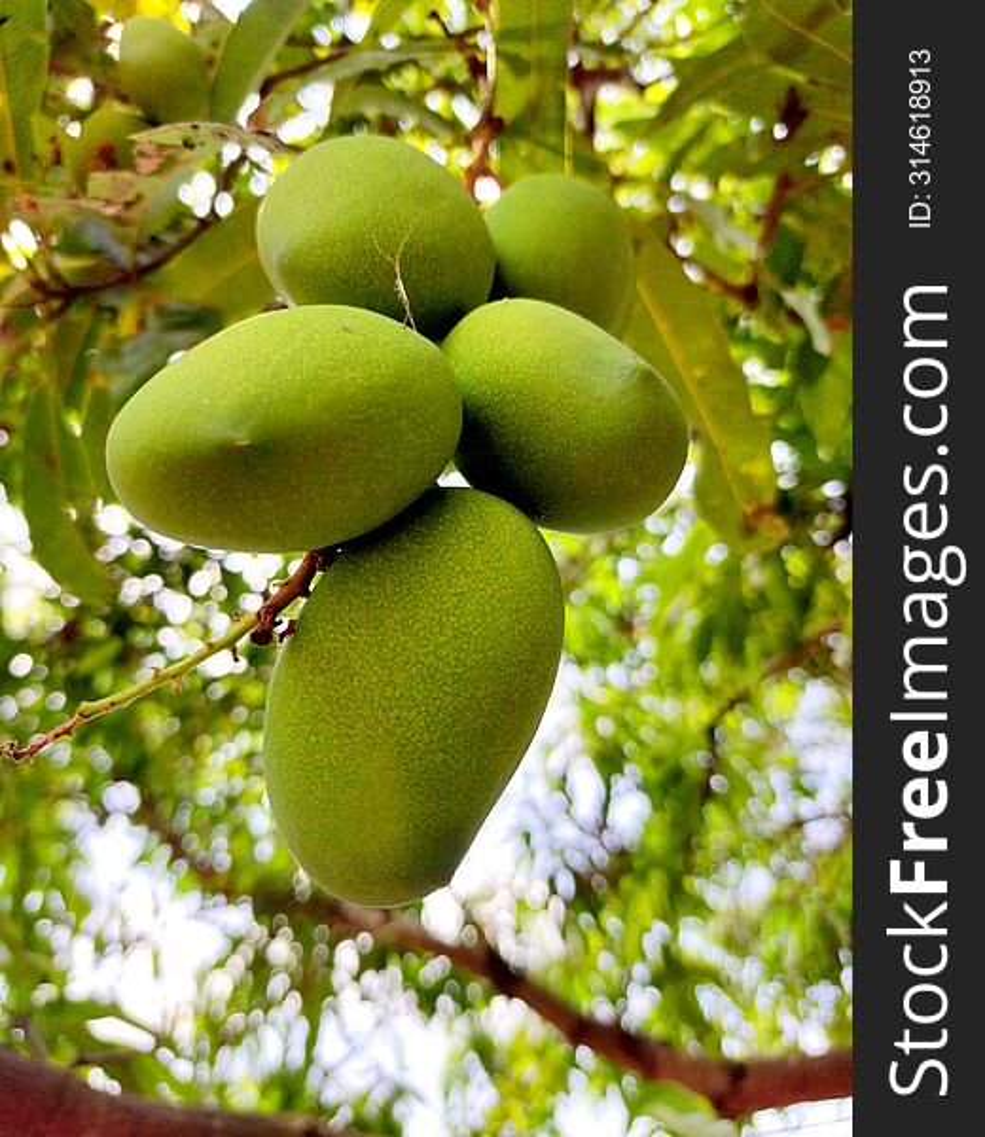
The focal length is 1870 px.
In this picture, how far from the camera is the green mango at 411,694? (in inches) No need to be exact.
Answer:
17
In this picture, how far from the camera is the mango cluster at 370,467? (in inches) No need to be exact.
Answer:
17
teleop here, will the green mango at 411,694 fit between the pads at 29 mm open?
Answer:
nope
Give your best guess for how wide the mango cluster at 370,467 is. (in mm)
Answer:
178
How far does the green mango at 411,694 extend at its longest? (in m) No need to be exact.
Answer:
0.10
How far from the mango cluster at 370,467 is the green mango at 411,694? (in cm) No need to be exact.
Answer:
5
